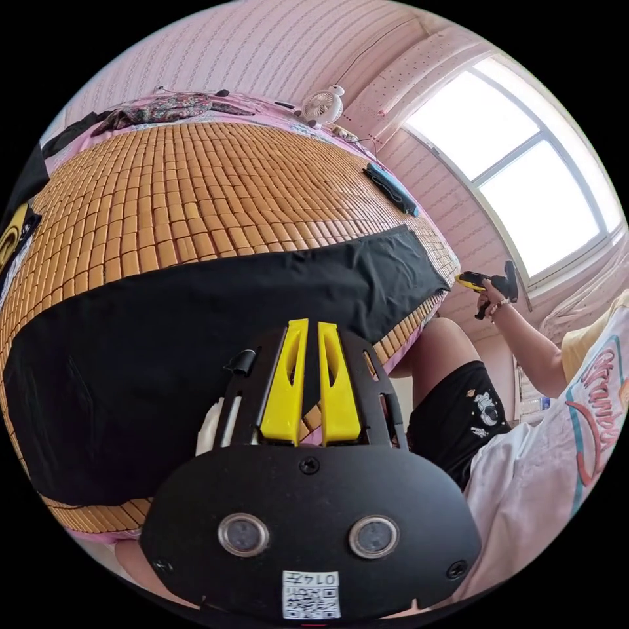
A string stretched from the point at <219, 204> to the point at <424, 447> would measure 50.3 cm.
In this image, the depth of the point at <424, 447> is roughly 23.9 cm.
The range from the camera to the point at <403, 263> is 39.5 cm.
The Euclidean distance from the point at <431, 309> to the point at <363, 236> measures 24.1 cm.
